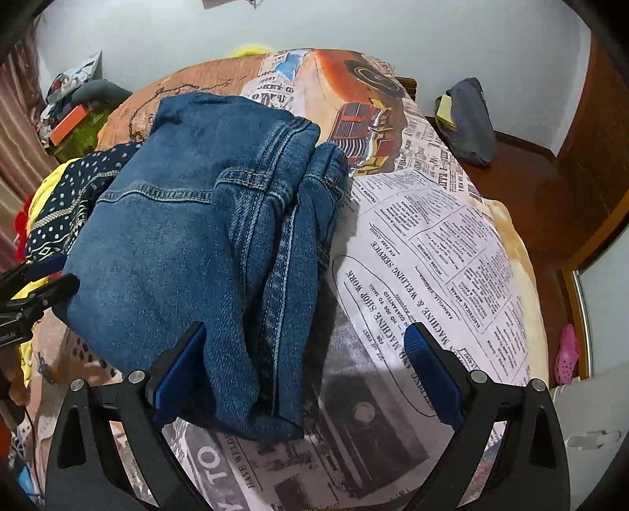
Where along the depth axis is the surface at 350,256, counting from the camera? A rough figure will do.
18 centimetres.
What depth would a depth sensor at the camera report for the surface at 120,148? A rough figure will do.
28 centimetres.
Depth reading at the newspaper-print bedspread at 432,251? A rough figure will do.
17 centimetres.
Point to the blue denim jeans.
189,251
